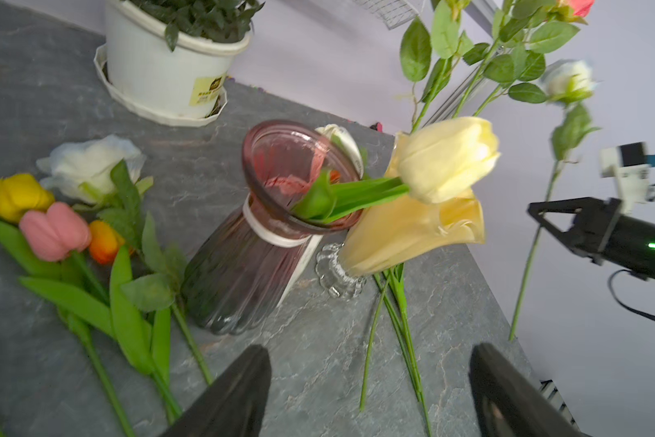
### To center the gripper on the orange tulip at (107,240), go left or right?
Left

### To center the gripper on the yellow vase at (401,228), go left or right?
Right

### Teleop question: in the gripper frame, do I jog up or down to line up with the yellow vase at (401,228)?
Down

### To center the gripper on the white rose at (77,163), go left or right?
Left

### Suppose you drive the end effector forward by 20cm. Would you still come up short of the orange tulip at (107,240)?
No

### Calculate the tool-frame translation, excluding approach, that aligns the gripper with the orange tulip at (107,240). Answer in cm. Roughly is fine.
24cm to the left, then 6cm down

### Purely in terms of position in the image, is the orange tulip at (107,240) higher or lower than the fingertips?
Higher

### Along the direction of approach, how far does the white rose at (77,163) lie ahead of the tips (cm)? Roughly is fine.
Approximately 18cm

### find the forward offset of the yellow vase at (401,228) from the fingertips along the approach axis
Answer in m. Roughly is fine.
Approximately 0.20m

